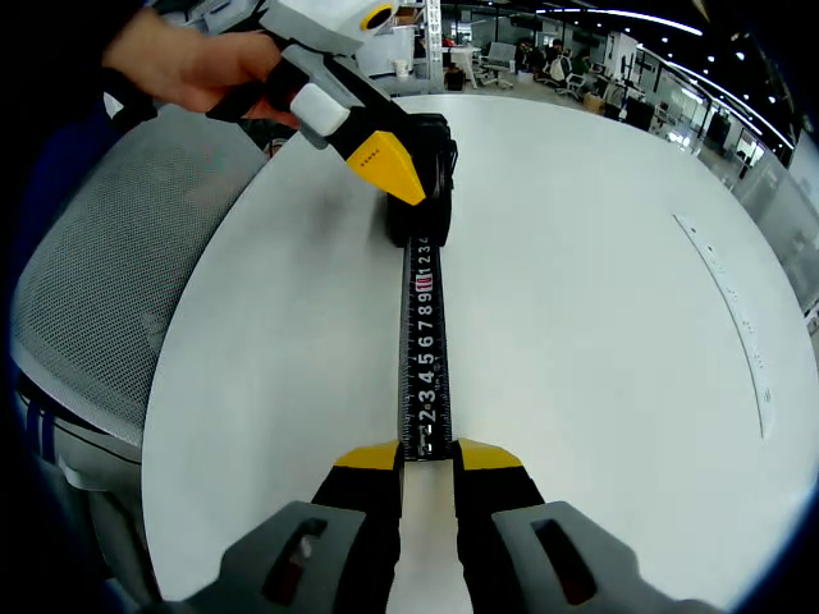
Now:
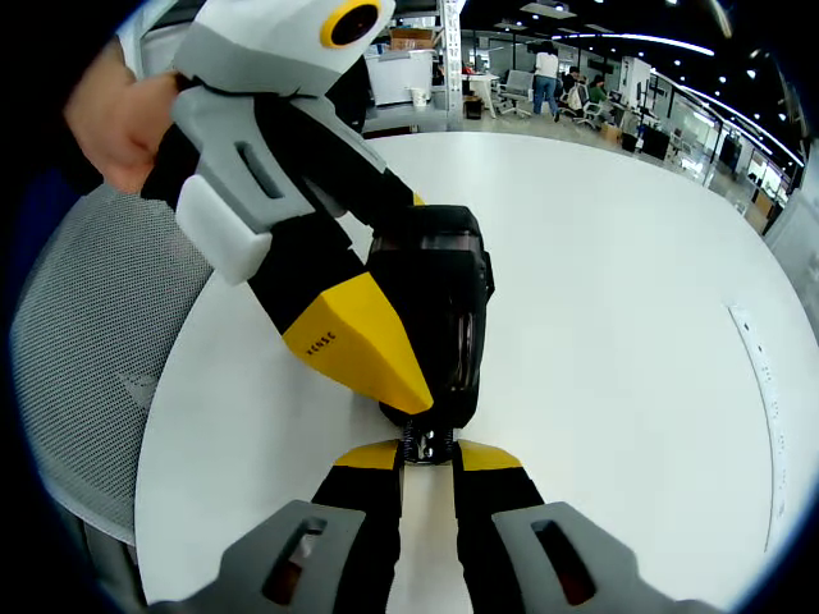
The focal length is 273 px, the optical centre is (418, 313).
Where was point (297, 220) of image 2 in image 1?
[360, 107]
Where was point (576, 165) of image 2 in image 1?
[539, 117]
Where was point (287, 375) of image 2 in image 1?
[317, 238]
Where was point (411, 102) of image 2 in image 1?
[394, 74]
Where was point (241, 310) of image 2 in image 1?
[271, 213]
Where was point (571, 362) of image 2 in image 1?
[523, 219]
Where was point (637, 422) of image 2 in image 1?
[582, 258]
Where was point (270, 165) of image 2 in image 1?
[342, 84]
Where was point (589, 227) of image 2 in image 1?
[541, 153]
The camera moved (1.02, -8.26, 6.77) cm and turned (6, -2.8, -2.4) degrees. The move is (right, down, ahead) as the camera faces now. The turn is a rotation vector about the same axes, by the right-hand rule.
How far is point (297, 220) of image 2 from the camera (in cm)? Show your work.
Same point in image 1: (360, 107)
Lens distortion: too large to triangulate
Estimated depth ≈ 6.7 cm
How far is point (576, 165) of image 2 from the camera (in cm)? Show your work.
Same point in image 1: (539, 117)
Lens distortion: too large to triangulate
Estimated depth ≈ 32.2 cm
